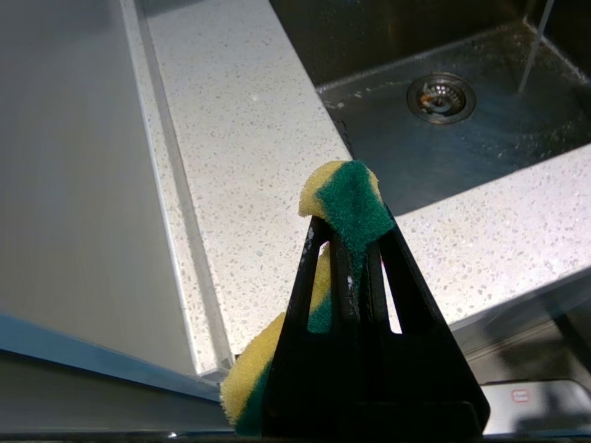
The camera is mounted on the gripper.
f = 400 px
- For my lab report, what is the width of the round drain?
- About 11.4 cm across.
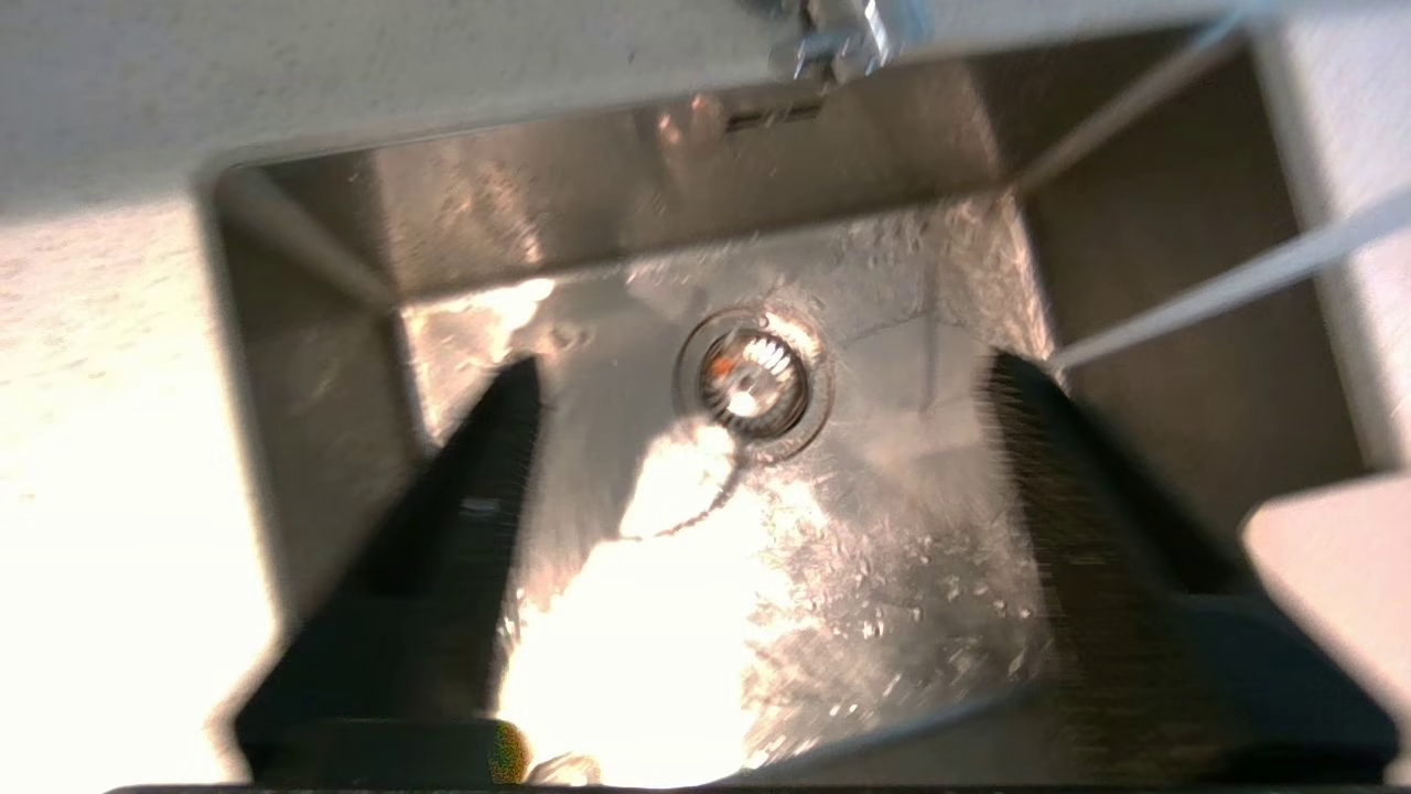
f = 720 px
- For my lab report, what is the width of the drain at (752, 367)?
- About 11.4 cm across.
